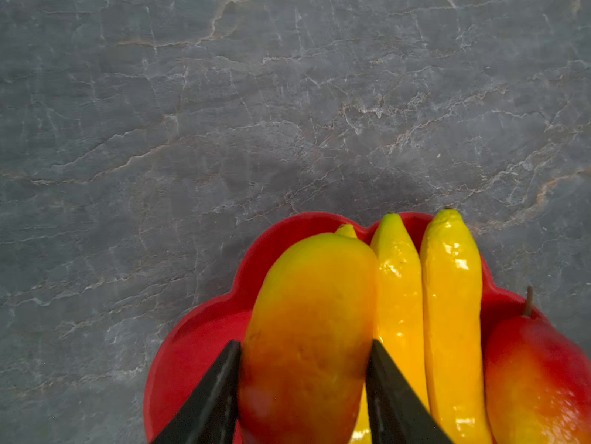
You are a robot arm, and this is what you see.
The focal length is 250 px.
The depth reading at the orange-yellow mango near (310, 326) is 8 centimeters.
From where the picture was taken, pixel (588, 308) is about 21 centimeters away.
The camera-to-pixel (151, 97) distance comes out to 21 centimeters.
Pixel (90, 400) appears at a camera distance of 18 centimeters.
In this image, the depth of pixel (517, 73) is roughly 24 centimeters.
